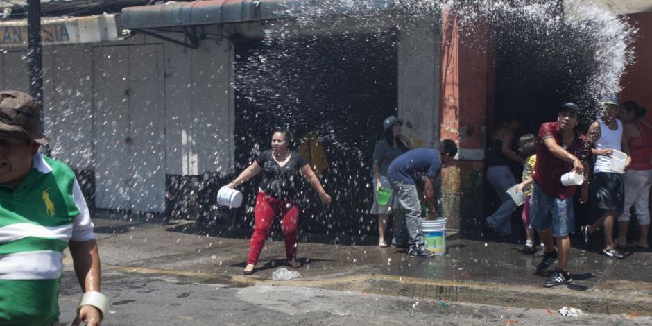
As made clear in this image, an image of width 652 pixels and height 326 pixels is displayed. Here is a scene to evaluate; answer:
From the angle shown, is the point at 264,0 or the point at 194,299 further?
the point at 264,0

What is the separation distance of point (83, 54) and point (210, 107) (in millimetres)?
2938

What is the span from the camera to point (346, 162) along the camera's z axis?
1116 centimetres

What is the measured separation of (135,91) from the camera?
13055 millimetres

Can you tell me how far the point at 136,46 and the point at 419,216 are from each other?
20.7 feet

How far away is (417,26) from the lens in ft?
34.0

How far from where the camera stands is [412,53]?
10.4m

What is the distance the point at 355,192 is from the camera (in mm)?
11141

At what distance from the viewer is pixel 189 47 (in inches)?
482

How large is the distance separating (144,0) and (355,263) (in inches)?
254

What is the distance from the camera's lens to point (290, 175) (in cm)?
857

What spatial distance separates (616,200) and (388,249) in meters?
2.78

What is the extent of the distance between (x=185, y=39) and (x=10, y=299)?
388 inches

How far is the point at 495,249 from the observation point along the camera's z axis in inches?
366

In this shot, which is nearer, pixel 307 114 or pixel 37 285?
pixel 37 285

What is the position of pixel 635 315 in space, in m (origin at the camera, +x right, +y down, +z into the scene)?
(2.62, 1.30, 6.62)

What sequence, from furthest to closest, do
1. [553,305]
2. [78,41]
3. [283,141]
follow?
[78,41] > [283,141] > [553,305]

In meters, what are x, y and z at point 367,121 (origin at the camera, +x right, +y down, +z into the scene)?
(0.58, -0.58, 10.91)

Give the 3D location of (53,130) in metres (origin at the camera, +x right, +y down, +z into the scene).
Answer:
(-4.94, -0.60, 14.18)

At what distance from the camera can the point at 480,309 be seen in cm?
698

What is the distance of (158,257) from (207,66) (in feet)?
12.0

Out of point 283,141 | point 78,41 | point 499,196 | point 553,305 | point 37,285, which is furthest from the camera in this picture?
point 78,41

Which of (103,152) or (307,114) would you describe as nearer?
(307,114)
